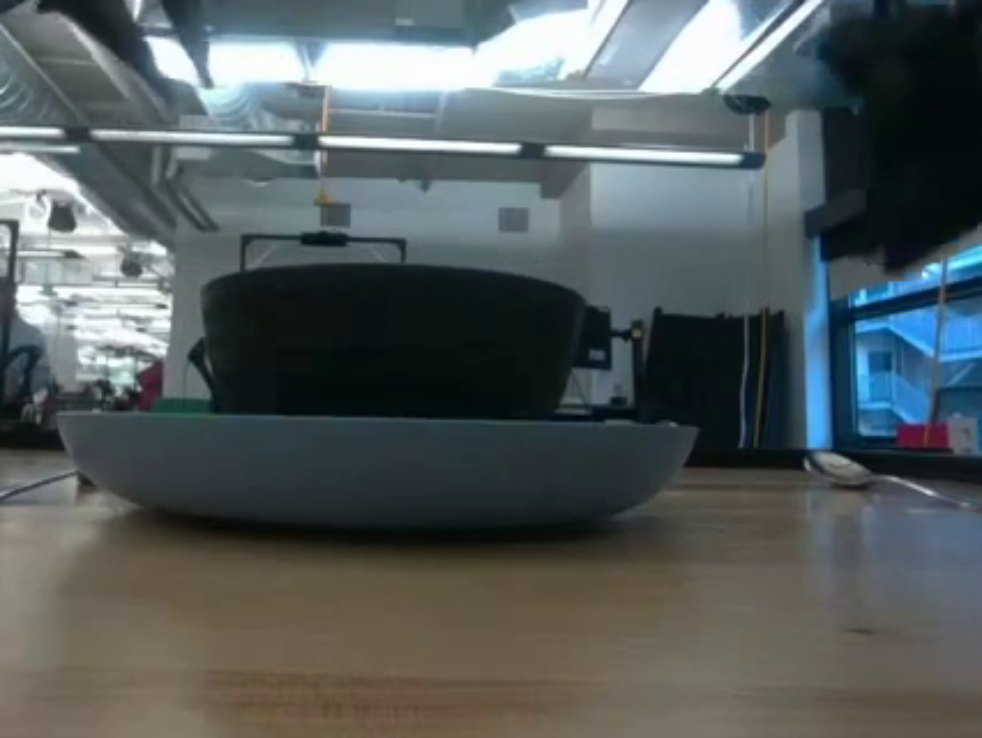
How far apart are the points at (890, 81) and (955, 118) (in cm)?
9.5
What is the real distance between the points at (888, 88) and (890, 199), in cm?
9.4
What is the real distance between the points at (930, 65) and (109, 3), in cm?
39.3
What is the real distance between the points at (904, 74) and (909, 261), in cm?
10.4
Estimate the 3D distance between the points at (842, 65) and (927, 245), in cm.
10.9
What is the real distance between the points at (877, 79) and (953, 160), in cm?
9.4
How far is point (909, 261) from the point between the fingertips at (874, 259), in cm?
1.8
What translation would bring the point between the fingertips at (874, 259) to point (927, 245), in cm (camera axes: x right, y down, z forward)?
2.2, -0.6, -1.1
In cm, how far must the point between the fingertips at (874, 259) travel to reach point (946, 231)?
3.4
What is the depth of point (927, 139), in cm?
38.2
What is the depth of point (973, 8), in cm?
38.7
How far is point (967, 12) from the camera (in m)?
0.387
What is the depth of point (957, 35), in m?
0.328
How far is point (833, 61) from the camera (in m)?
0.380
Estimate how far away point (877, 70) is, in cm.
42.4
